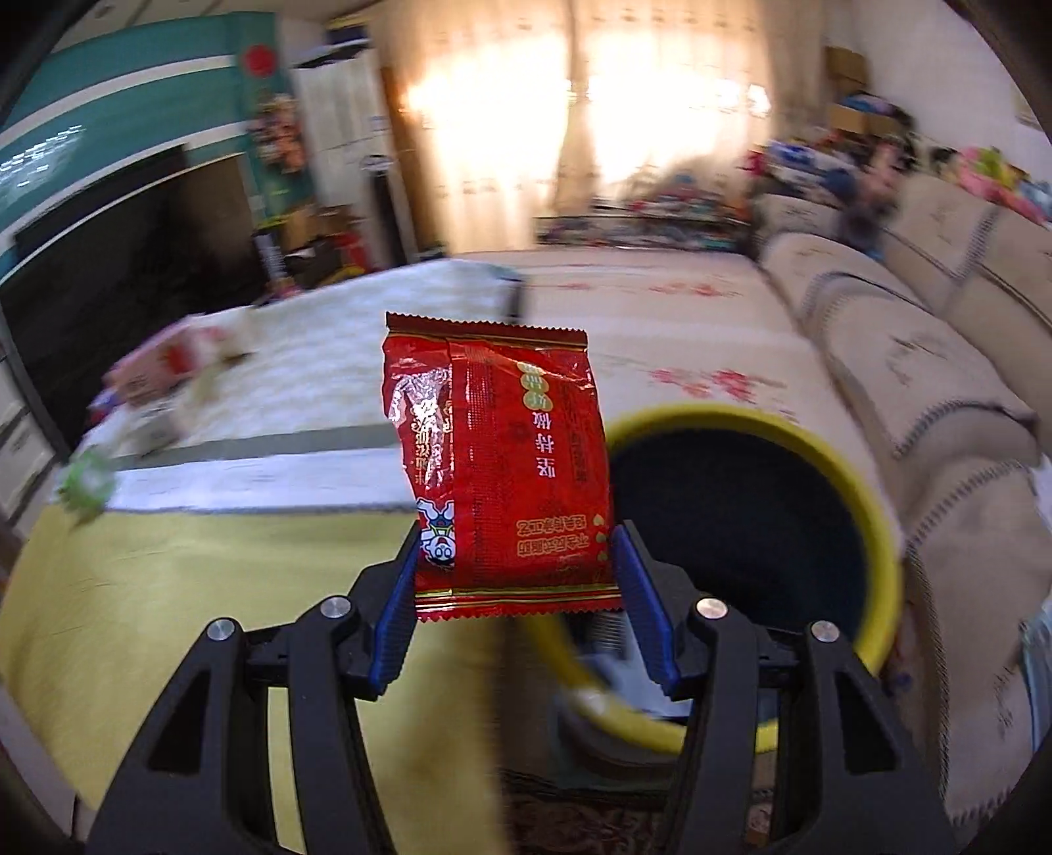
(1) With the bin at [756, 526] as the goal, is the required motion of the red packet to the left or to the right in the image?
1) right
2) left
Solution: 1
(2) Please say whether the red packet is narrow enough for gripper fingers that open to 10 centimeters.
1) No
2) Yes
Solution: 2
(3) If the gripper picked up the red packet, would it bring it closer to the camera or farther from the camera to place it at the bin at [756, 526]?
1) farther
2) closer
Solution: 1
